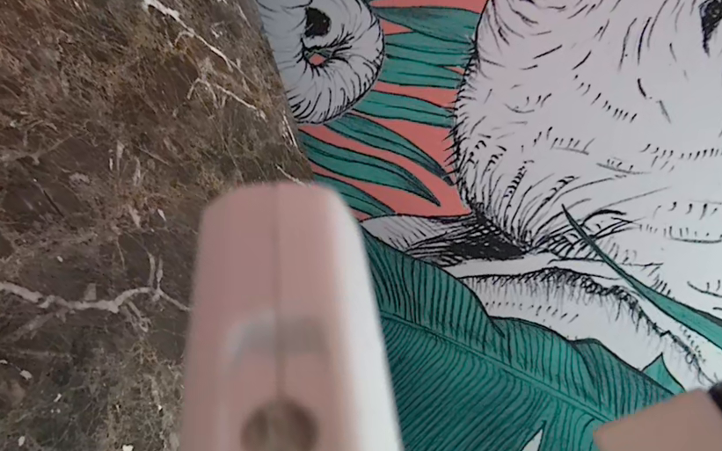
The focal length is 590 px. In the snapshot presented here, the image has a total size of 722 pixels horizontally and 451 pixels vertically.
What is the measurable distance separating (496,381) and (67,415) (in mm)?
609

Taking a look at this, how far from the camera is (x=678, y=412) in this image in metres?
0.104

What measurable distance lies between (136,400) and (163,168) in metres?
0.174

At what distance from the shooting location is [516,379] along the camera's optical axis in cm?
77.2

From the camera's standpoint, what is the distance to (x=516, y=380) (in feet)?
2.532

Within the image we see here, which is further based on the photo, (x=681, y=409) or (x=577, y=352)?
(x=577, y=352)

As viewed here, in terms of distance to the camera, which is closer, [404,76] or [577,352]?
[577,352]

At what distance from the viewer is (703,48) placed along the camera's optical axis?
71.8 centimetres

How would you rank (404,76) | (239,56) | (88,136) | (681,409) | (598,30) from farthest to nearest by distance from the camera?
(404,76), (598,30), (239,56), (88,136), (681,409)

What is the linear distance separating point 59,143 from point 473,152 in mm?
549

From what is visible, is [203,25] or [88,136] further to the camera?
[203,25]

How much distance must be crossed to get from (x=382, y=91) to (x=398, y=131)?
0.054m

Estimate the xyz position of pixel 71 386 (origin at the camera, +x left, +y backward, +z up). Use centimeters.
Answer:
(14.7, -27.9, -7.6)

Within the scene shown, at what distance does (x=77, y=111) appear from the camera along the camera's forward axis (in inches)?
14.32

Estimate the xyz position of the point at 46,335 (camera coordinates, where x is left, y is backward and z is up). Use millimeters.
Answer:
(157, -276, -51)

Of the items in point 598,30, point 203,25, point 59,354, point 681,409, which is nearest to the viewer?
point 681,409

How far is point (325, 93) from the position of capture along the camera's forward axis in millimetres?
834

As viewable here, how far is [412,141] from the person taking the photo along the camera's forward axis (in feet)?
2.640

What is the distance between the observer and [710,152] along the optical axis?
71.6 centimetres

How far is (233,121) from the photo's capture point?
580mm

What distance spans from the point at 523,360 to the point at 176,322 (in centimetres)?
52.0

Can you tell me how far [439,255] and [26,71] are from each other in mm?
560

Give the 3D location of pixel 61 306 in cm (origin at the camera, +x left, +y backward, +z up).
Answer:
(15.7, -29.2, -4.0)
